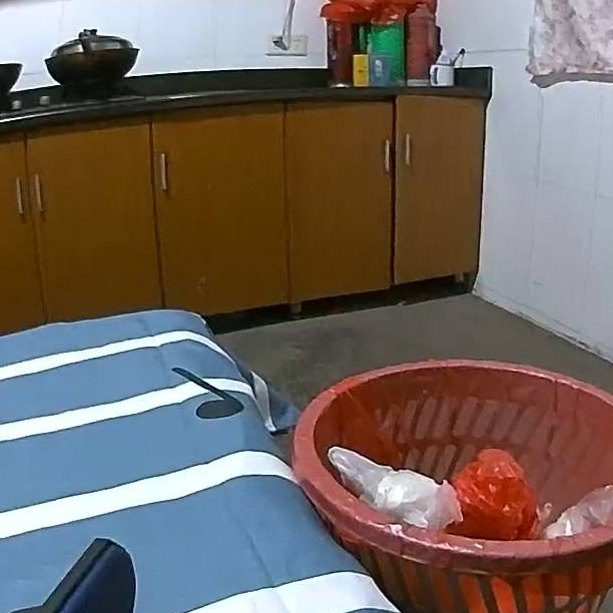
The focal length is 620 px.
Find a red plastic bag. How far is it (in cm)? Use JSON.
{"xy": [496, 497], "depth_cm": 39.0}
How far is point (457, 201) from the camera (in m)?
2.154
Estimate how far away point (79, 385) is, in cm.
50.6
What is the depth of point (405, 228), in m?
2.103
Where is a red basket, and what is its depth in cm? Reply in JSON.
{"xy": [513, 610], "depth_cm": 36.0}
